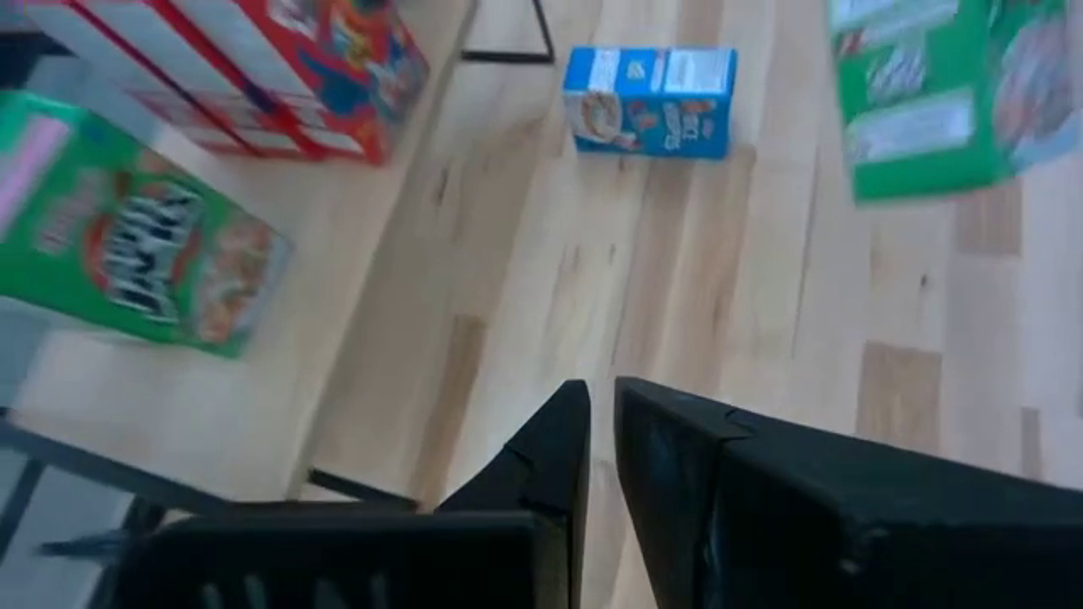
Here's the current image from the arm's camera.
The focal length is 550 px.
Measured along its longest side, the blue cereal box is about 12 centimeters.
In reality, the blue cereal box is 8 centimeters wide.
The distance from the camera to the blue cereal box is 38 centimeters.
